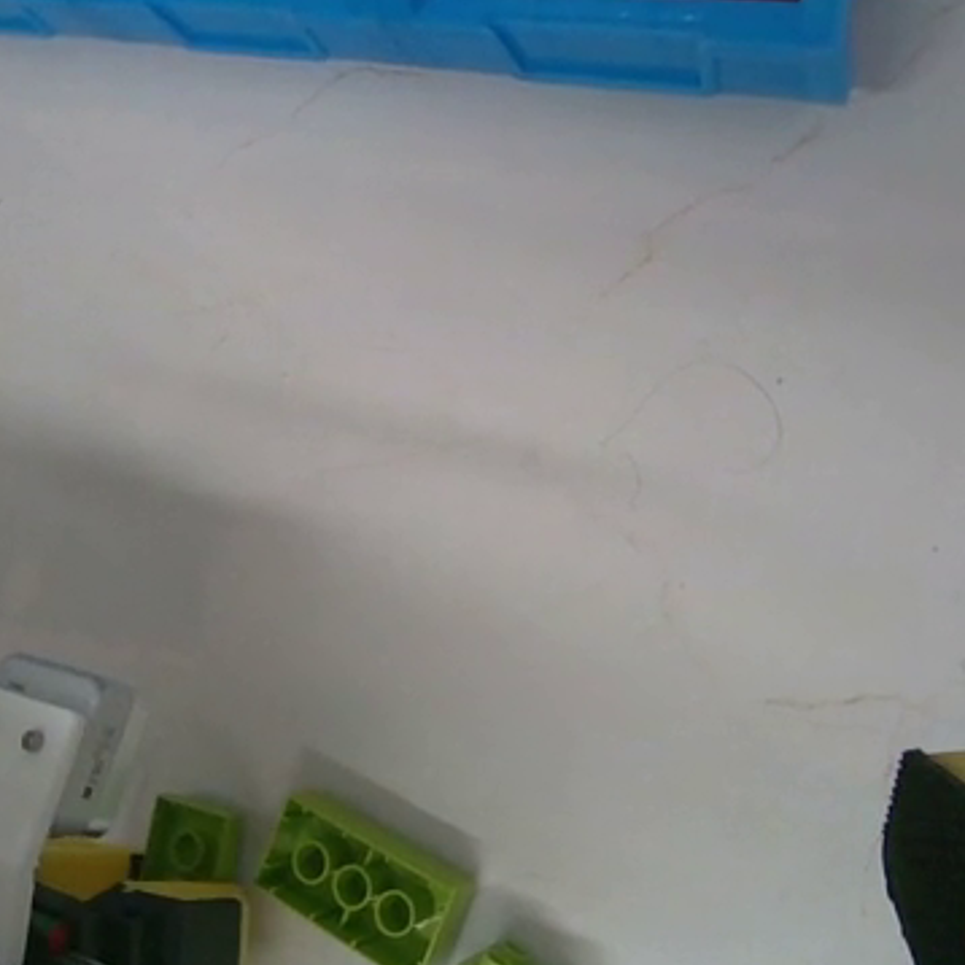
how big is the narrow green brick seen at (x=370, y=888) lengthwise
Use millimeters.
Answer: 66 millimeters.
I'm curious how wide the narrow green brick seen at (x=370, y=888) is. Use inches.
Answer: 1.4 inches.
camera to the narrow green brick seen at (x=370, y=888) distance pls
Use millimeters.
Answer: 323 millimeters.
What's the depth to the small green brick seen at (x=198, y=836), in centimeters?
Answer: 35.7 centimeters.
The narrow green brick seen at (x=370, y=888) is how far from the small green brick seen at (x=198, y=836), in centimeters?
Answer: 6.8 centimeters.
